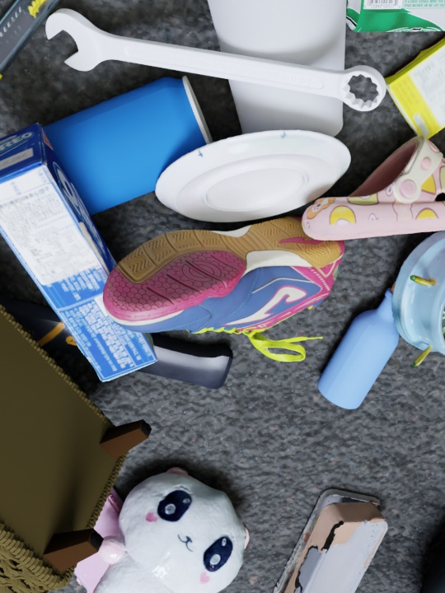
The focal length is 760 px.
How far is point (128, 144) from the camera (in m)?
0.567
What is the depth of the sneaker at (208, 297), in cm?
62.0
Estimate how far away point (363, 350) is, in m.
0.704
